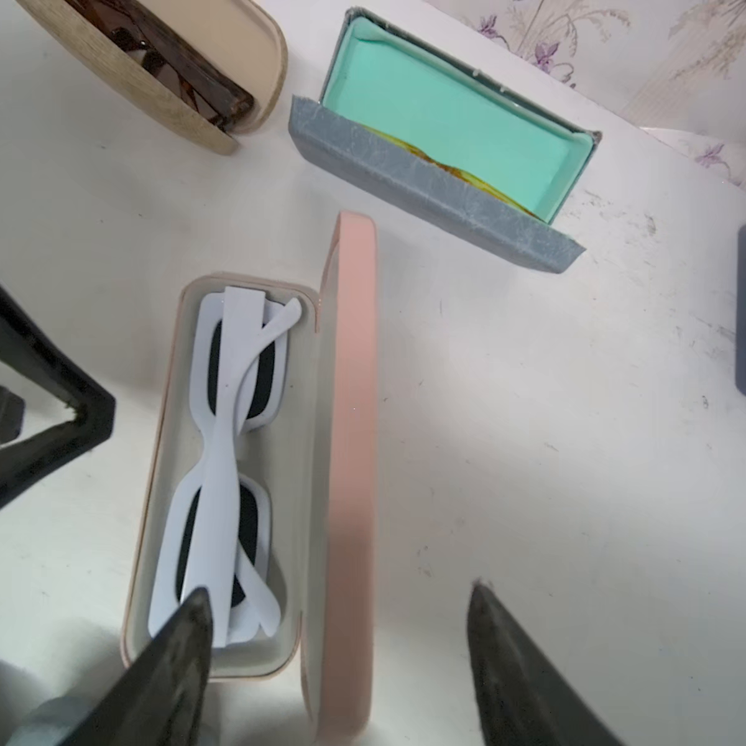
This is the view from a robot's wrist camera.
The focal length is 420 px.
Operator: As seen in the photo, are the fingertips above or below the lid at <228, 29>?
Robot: below
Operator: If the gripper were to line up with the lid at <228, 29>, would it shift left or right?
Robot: left
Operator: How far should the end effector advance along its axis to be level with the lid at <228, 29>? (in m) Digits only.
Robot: 0.238
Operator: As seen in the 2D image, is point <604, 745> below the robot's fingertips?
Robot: yes
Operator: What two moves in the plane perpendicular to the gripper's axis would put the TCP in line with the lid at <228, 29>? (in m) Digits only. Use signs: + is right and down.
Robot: [-0.061, -0.146]
